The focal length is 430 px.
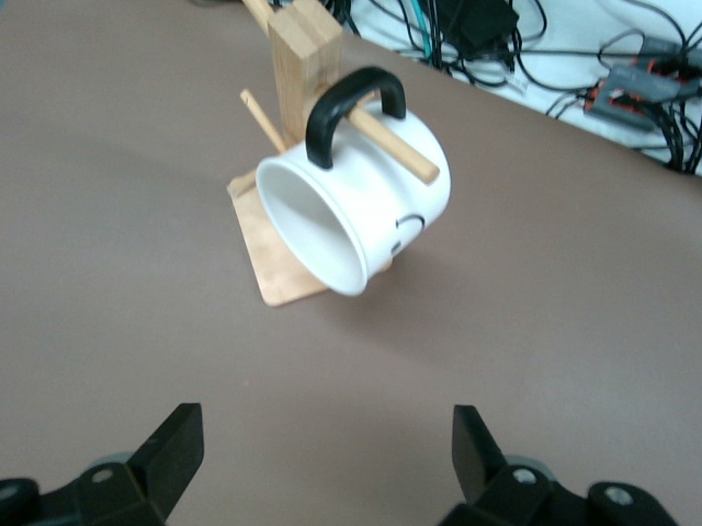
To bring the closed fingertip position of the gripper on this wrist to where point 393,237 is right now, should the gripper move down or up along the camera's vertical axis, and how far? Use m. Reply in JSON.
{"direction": "up", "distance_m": 0.079}

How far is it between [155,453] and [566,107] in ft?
2.124

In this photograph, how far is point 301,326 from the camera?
498mm

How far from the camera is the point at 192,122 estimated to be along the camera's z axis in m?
0.530

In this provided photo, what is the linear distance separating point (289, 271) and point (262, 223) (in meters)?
0.066

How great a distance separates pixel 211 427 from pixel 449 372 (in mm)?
279

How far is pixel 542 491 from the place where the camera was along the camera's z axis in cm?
9.9

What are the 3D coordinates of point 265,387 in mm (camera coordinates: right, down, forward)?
(-101, 136, 483)

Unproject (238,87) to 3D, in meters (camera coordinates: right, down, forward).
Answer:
(-0.149, -0.232, 0.543)

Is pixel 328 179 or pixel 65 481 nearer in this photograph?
pixel 328 179

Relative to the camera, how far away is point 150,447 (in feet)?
0.391

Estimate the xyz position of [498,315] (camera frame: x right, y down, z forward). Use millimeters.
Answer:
(177, 58, 522)

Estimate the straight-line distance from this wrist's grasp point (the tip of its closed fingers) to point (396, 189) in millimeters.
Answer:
128

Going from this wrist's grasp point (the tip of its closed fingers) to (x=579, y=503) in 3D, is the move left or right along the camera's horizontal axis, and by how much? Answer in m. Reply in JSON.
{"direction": "right", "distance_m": 0.064}

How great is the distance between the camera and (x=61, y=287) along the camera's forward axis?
0.482 meters

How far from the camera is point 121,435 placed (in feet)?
1.511

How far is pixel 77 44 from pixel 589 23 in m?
0.702

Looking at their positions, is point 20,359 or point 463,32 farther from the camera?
point 463,32

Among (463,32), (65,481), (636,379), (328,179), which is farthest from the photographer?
(463,32)

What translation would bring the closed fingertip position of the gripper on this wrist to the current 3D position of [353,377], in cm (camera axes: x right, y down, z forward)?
(0.9, 6.5, 32.9)

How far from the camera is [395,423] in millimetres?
489

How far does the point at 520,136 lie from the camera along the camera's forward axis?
565 millimetres

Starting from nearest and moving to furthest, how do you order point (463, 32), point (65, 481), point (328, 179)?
point (328, 179), point (65, 481), point (463, 32)

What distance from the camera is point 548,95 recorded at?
58.8 centimetres

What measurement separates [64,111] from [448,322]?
53.7cm

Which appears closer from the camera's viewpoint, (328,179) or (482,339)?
(328,179)

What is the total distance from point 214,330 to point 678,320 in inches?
22.82
